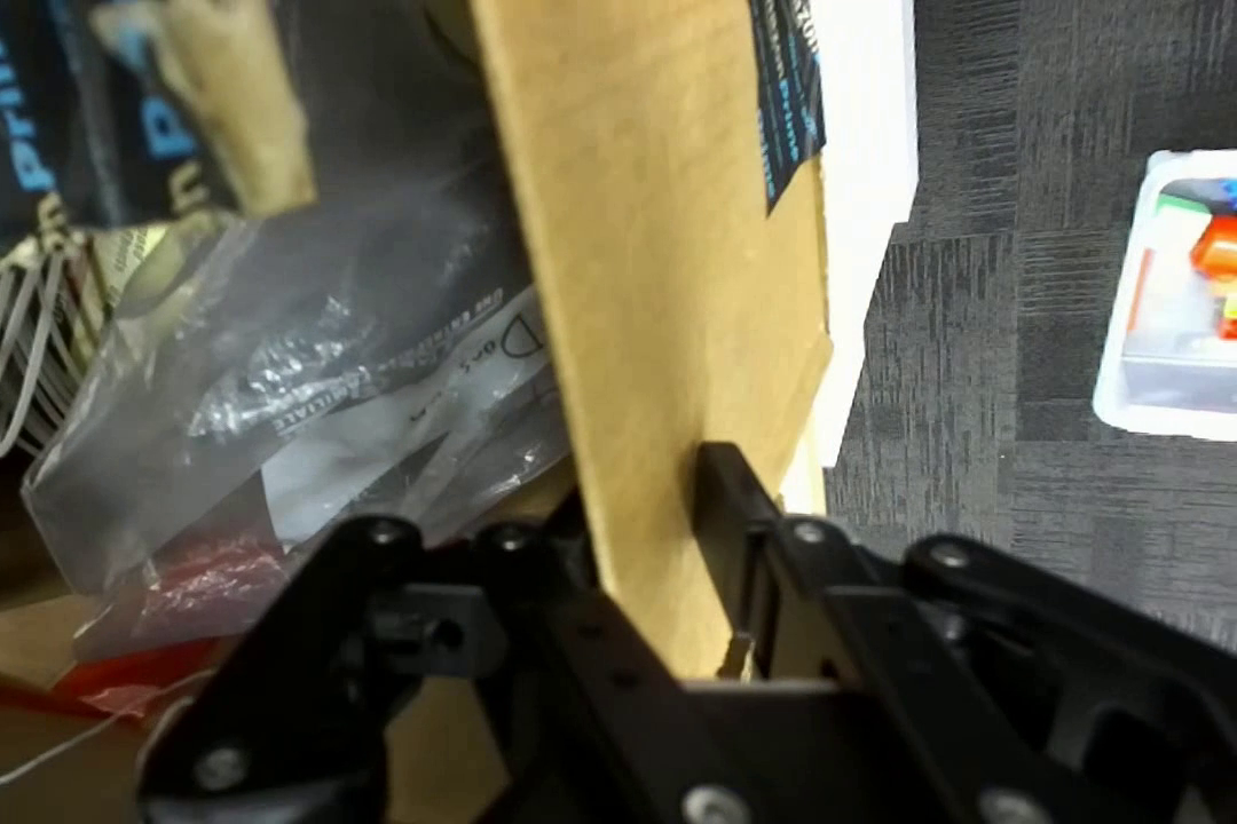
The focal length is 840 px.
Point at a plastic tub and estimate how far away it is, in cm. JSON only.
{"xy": [1168, 401], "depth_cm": 108.2}
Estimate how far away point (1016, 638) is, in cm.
11.7
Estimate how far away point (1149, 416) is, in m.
1.081
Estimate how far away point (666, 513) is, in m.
0.158
